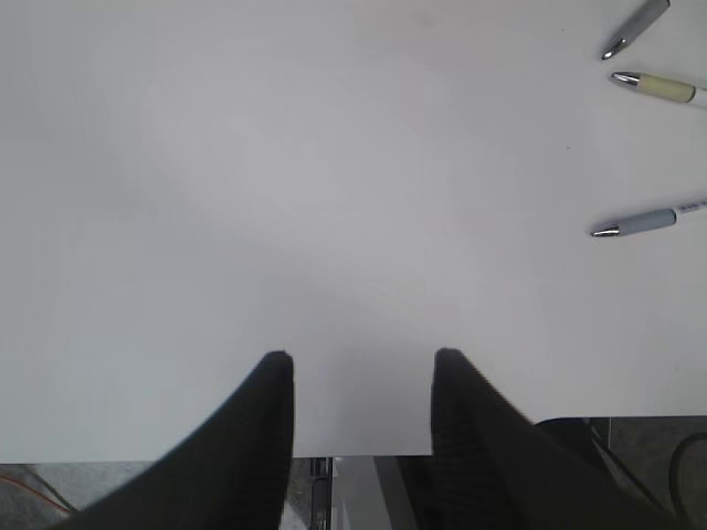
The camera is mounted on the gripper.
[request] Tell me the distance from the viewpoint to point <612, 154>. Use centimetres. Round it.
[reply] The camera sees point <612, 154> at a depth of 37 centimetres.
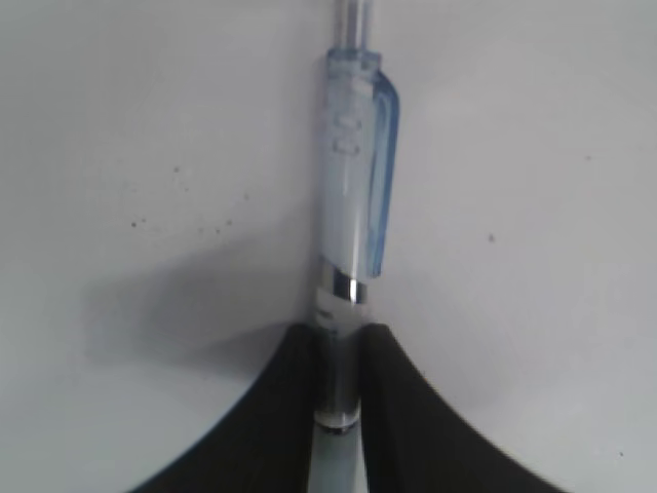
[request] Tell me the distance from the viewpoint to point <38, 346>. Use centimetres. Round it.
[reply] The camera sees point <38, 346> at a depth of 11 centimetres.
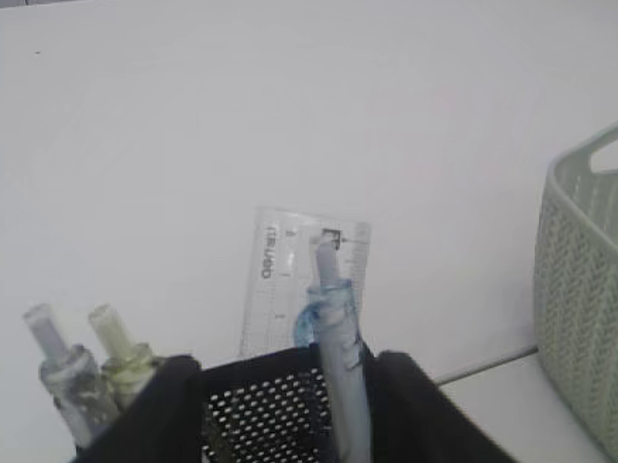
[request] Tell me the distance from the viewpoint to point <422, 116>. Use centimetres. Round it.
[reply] The camera sees point <422, 116> at a depth of 51 centimetres.
